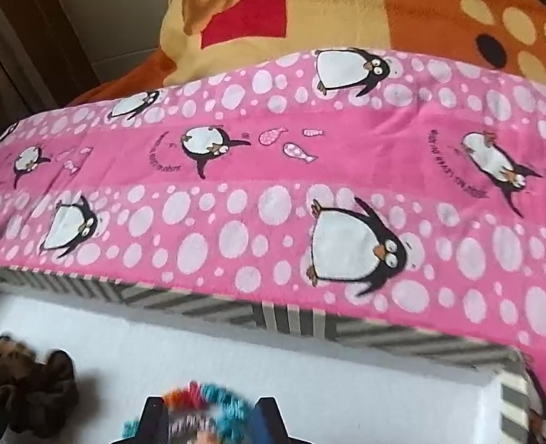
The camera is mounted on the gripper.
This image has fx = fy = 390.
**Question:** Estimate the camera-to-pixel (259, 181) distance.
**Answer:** Depth: 23.0 cm.

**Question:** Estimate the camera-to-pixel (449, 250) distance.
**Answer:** Depth: 18.8 cm.

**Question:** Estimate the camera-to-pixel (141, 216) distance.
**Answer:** Depth: 23.6 cm.

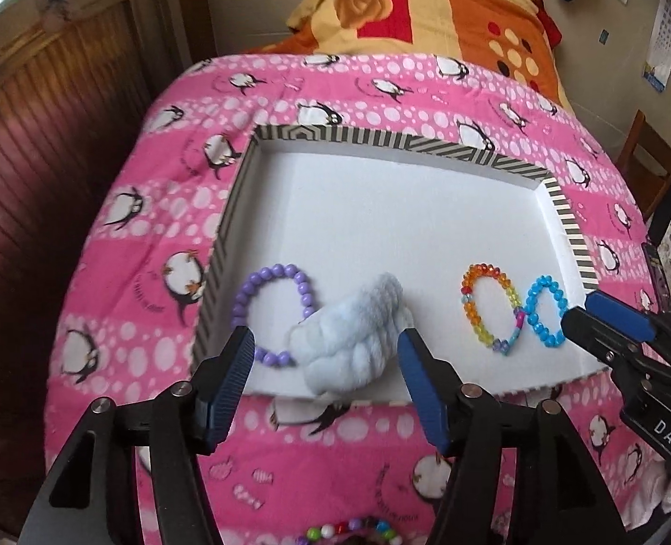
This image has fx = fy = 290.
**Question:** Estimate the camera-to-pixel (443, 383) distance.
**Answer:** Depth: 8.1 cm.

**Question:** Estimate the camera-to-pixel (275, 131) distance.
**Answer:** Depth: 24.6 cm.

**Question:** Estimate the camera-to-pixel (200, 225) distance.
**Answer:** Depth: 22.5 cm.

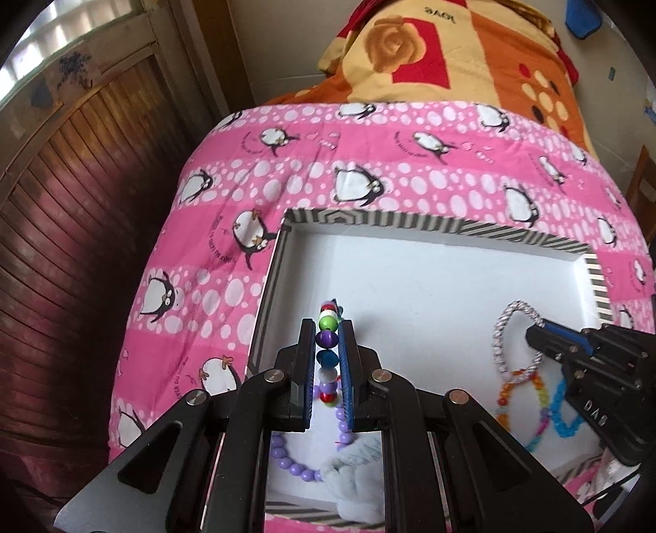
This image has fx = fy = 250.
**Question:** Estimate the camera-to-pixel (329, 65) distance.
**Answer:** Depth: 40.4 cm.

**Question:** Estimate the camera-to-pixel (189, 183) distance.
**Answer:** Depth: 26.5 cm.

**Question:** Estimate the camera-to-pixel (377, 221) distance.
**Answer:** Depth: 20.0 cm.

